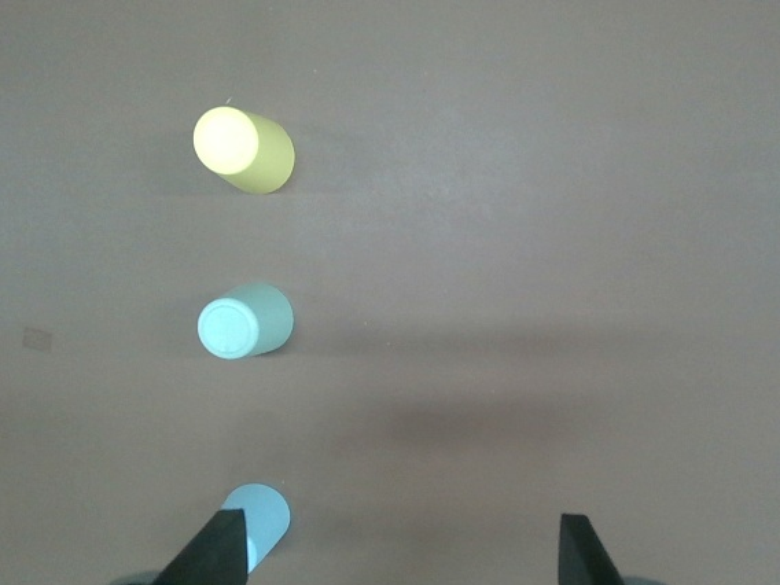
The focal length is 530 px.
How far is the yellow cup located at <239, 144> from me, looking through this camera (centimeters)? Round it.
45 cm
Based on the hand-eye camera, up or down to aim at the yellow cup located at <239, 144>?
Up
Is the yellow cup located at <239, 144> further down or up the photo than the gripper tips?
Up
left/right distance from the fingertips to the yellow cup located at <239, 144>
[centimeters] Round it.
Left: 16 cm
